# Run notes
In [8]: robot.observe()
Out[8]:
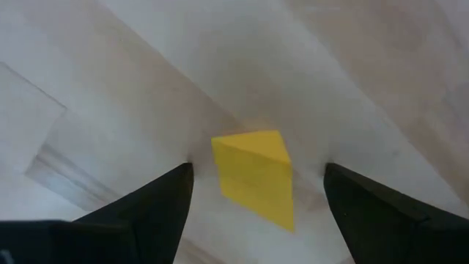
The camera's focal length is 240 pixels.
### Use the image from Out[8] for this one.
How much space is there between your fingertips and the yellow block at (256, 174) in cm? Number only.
0.5

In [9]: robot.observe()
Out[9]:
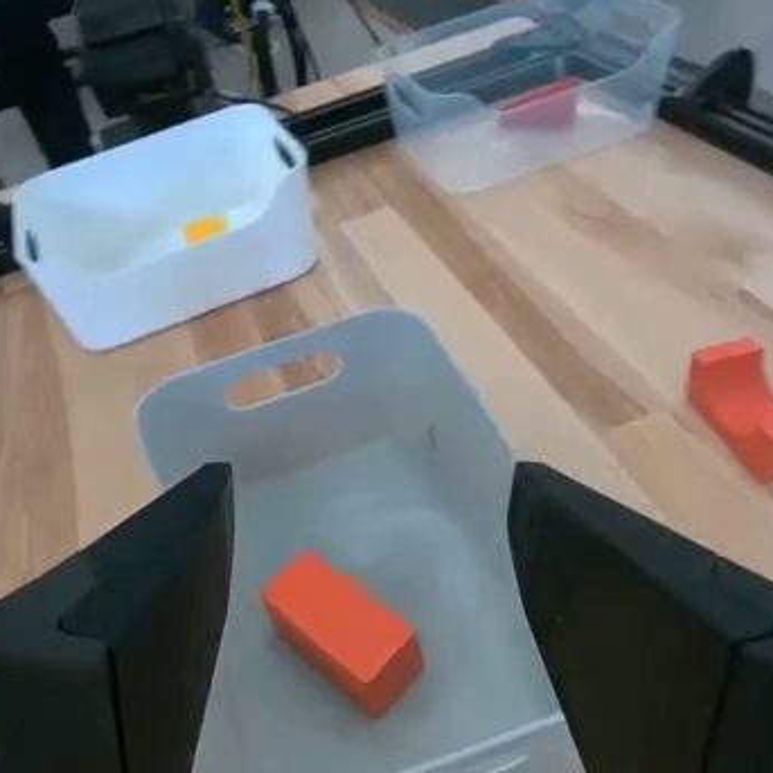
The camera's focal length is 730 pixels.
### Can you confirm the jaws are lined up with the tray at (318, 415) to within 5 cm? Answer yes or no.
no

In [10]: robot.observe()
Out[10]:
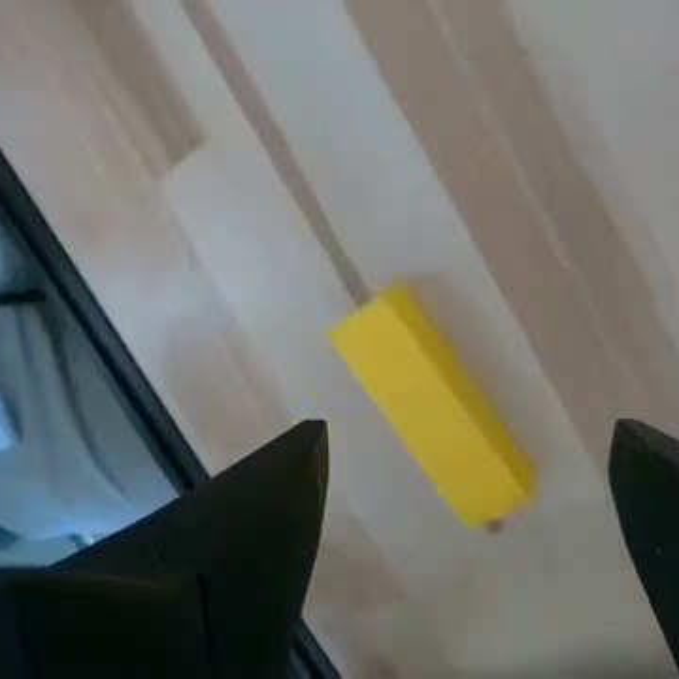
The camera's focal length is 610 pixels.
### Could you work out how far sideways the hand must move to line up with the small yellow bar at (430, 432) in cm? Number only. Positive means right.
-0.6

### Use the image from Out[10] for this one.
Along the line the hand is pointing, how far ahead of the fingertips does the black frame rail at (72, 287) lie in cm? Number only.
12.3

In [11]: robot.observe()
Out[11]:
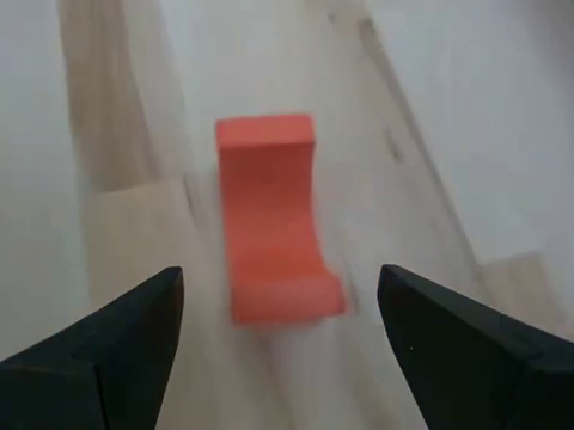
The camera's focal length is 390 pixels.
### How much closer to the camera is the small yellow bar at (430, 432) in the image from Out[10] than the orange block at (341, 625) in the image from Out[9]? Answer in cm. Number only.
10.2

